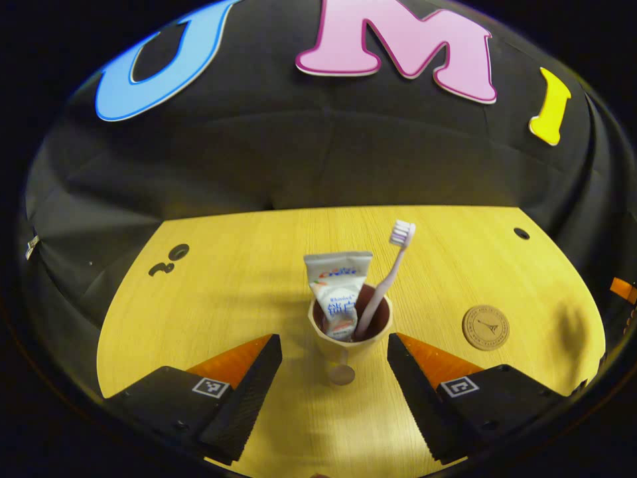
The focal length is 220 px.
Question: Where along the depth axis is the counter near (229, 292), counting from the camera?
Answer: approximately 31 centimeters

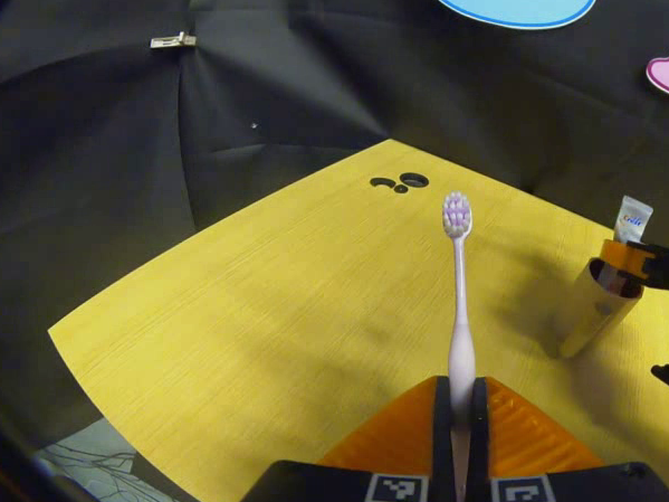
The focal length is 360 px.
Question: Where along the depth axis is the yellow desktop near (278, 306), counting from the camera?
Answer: approximately 38 centimeters

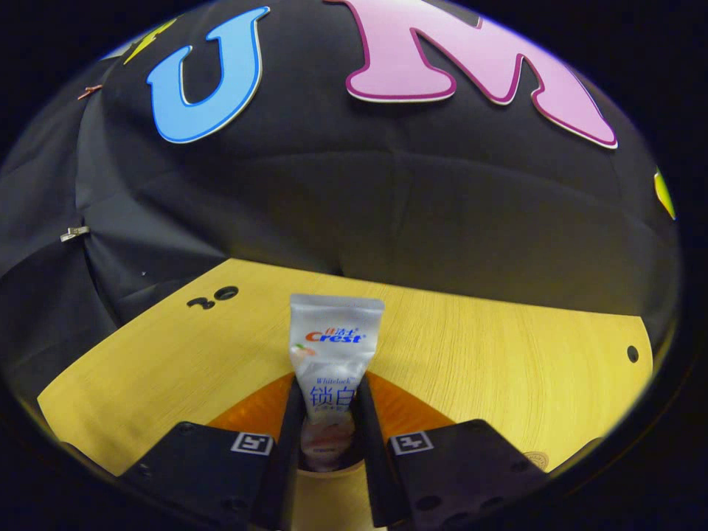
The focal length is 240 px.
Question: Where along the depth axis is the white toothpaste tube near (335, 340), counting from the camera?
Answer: approximately 11 centimeters

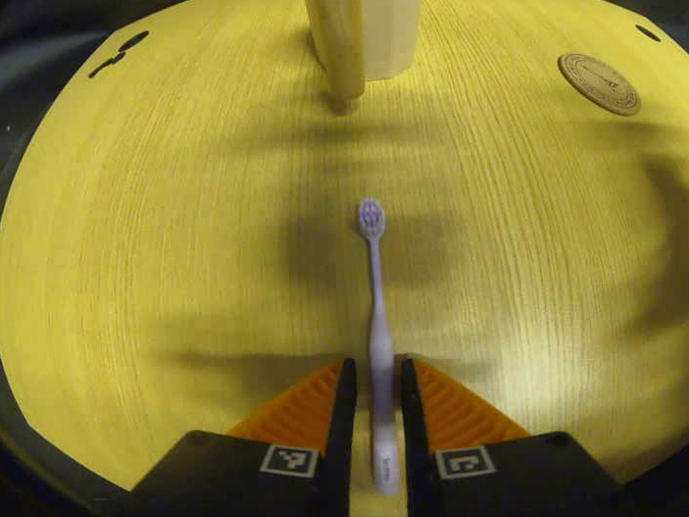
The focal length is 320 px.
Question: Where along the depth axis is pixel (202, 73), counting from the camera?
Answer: approximately 21 centimeters

